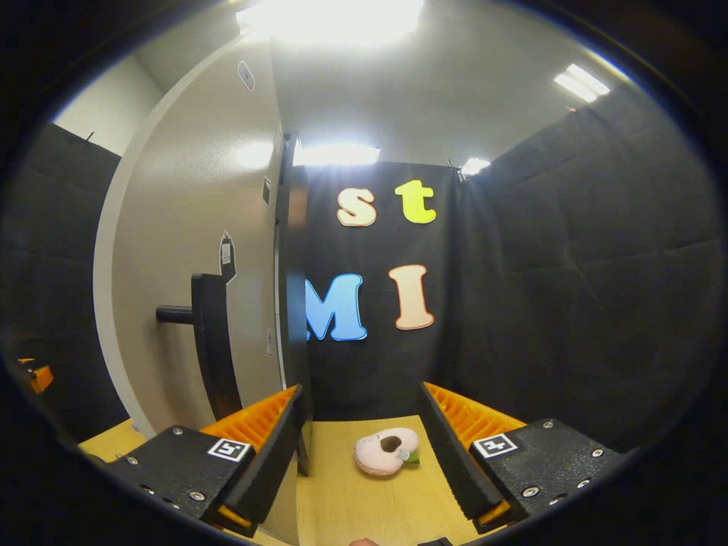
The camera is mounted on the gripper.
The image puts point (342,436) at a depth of 66.8 centimetres.
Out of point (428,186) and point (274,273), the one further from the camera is point (428,186).
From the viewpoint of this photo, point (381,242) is 99.0 centimetres away.
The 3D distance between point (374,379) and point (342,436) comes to 29.1 centimetres.
